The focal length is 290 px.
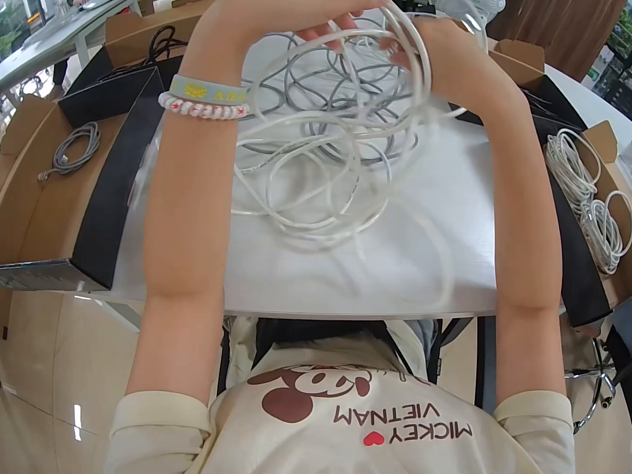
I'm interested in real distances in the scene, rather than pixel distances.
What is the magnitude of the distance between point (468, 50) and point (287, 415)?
0.305m

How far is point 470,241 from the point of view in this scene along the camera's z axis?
323 mm

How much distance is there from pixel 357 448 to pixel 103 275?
0.984ft

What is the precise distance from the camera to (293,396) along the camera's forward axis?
0.702 feet

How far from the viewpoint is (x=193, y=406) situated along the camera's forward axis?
0.176m

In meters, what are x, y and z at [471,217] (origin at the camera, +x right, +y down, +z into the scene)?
(0.200, -0.027, 0.340)

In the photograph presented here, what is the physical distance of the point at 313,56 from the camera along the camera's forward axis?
530 millimetres

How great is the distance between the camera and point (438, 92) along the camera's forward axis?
19.2 cm

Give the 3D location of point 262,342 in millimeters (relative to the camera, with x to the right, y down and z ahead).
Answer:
(-73, 141, 372)

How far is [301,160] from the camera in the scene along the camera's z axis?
0.365 meters

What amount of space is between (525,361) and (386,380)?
5.36 inches

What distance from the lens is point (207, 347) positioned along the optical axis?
21.7 cm

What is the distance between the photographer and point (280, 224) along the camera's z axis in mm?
310

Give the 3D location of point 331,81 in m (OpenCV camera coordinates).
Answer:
(0.024, -0.275, 0.464)

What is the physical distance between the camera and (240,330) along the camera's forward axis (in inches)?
17.59
